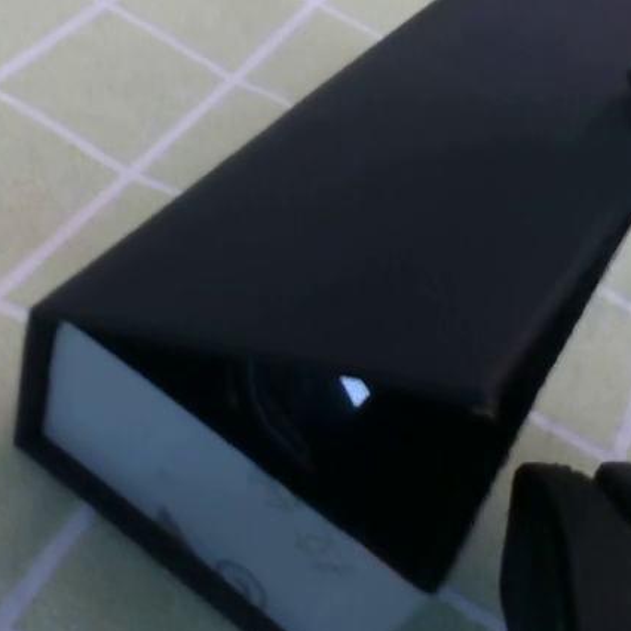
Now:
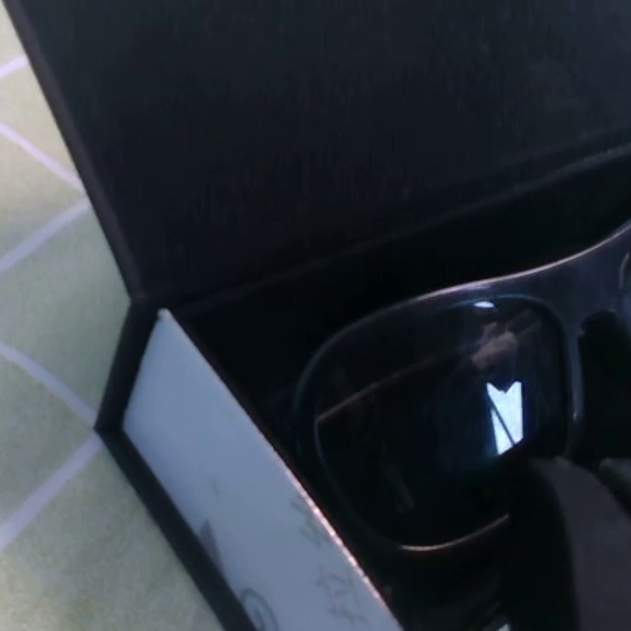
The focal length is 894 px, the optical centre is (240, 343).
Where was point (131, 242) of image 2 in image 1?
moved
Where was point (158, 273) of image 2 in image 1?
moved
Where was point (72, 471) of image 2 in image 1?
out of view
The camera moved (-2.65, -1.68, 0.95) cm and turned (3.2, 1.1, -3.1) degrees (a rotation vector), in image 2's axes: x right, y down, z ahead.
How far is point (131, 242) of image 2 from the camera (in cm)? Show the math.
In image 1: it moved, so can't triangulate
Depth ≈ 12.6 cm
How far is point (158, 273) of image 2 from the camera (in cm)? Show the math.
In image 1: it moved, so can't triangulate
Depth ≈ 12.6 cm
